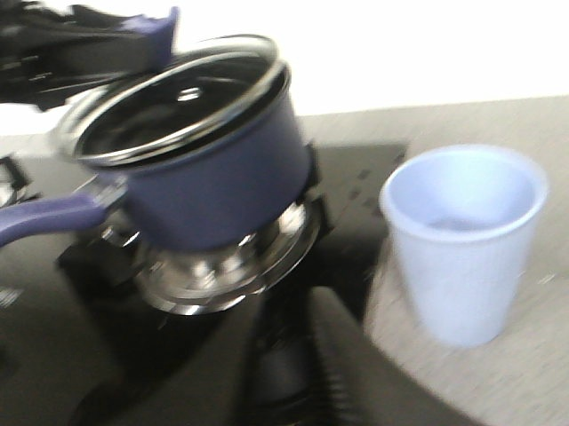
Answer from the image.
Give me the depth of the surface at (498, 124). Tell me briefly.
It's 18.5 inches away.
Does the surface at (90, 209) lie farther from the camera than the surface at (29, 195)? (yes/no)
No
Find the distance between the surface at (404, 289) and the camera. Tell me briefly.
Around 12.9 inches.
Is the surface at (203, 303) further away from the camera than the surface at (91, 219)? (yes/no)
Yes
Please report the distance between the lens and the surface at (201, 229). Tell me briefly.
12.1 inches or so.
